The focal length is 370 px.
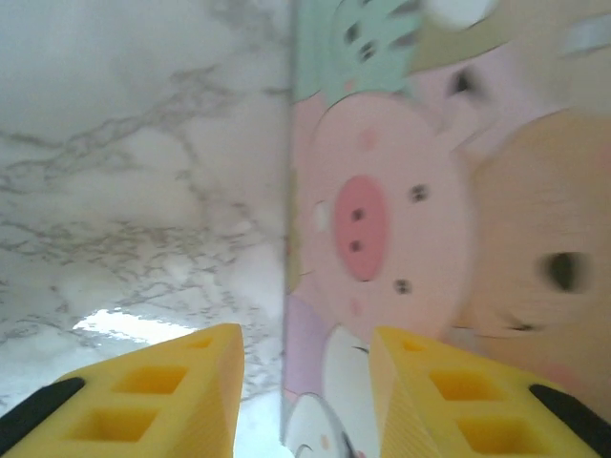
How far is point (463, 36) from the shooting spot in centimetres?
6.7

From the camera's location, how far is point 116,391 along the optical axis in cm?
6.2

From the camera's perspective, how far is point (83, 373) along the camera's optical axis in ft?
0.218

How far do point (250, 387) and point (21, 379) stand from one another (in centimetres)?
7.4

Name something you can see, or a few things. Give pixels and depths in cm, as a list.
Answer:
- printed bag [410, 211]: 8.4 cm

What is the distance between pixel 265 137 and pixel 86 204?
0.055 metres

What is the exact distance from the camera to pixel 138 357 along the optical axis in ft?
0.238

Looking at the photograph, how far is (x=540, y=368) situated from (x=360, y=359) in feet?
0.169

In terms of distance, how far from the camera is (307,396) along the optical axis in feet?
0.450

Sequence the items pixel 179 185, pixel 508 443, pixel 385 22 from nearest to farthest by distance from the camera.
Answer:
1. pixel 508 443
2. pixel 385 22
3. pixel 179 185

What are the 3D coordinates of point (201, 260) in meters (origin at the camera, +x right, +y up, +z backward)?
(-0.032, -0.010, -0.119)

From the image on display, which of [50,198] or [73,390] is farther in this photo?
[50,198]

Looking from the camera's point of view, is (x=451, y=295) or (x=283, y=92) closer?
(x=451, y=295)

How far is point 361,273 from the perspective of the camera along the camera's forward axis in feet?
0.337

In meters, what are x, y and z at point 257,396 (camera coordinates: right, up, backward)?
(-0.018, -0.067, -0.146)

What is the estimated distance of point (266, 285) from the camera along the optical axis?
135 millimetres

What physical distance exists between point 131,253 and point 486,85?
3.81 inches

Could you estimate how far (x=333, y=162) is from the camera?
0.105m
